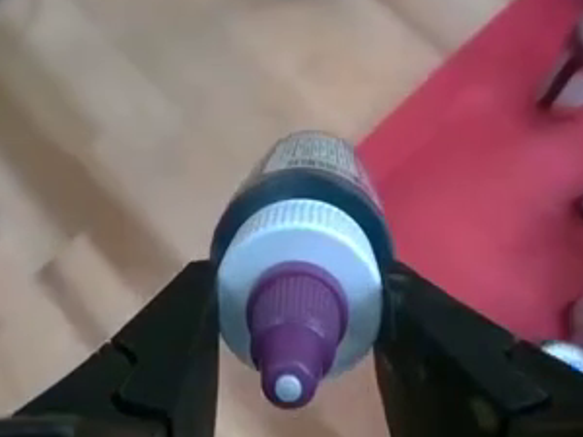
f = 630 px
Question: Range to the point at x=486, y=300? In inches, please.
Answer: 15.6 in

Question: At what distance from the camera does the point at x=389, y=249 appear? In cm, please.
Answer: 10.7 cm

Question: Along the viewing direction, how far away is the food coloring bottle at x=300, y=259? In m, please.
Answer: 0.095 m

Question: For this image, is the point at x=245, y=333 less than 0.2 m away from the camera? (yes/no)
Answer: Yes

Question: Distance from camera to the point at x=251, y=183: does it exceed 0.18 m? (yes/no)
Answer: No

